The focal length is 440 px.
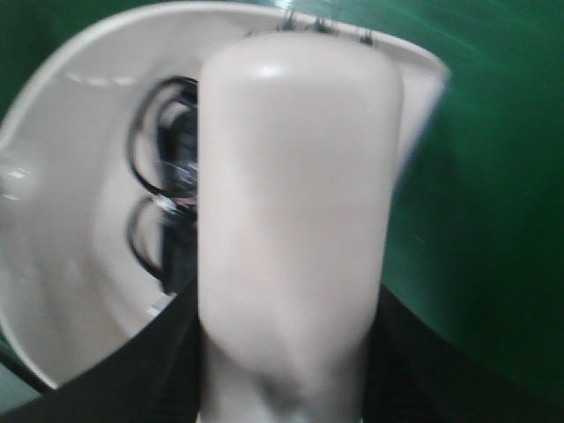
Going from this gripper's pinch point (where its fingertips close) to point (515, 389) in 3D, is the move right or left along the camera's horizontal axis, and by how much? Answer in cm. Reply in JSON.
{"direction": "right", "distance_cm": 3.6}

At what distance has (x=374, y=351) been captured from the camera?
95 mm

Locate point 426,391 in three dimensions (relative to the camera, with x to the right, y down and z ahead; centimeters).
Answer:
(2.2, 2.9, 6.6)

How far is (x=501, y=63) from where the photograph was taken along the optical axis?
205 mm

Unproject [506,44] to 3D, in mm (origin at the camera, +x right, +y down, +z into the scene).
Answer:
(104, -71, 203)

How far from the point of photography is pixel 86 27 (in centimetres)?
25.1

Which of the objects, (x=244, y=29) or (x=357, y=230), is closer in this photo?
(x=357, y=230)

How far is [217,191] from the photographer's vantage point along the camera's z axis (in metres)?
0.089

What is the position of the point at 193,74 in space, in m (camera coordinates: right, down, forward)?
(-0.047, -0.065, 0.231)

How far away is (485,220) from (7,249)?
0.773 ft

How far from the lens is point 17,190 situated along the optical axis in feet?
0.696

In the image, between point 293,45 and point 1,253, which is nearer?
point 293,45

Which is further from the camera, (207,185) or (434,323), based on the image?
(434,323)

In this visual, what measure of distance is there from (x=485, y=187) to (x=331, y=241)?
0.522 ft

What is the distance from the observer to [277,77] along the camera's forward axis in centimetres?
7.7

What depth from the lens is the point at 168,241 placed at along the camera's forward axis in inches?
9.60

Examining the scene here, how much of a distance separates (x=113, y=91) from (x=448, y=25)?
0.164 meters

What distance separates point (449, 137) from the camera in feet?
0.710

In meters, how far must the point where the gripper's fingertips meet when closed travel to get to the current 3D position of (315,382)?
0.028

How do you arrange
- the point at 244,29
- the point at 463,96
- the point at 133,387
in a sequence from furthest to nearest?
the point at 463,96
the point at 244,29
the point at 133,387

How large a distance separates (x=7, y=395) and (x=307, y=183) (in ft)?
1.021

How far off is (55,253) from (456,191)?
21.4 centimetres

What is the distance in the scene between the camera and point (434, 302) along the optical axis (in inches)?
9.19

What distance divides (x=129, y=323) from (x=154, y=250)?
0.050m

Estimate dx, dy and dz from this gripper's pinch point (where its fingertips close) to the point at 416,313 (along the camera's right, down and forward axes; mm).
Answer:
(73, 33, 116)

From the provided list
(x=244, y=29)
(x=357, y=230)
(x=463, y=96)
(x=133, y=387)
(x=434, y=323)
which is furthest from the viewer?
(x=434, y=323)

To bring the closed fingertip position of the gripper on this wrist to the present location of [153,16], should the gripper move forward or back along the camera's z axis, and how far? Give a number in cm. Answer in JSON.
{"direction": "forward", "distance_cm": 6.0}
